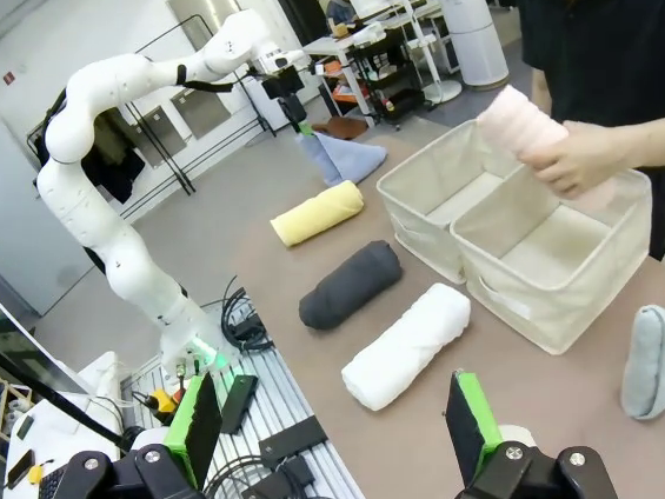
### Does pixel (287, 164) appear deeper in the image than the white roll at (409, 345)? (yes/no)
yes

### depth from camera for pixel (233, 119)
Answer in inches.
162.9 in

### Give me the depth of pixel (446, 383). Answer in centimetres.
60.2 cm

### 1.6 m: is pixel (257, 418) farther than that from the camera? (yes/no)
no

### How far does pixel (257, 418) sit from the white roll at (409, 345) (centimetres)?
45.1 cm

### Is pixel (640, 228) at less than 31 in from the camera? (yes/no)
yes

